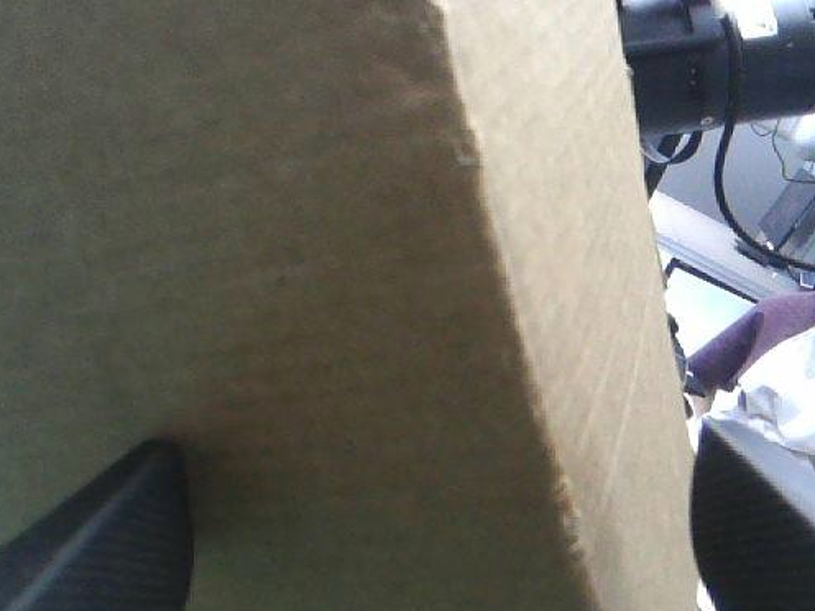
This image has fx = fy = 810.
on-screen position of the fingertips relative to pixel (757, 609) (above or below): above
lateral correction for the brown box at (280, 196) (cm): left by 1.9
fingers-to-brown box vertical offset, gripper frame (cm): up by 4.7
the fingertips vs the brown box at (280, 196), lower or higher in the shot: lower
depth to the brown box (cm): 9.6
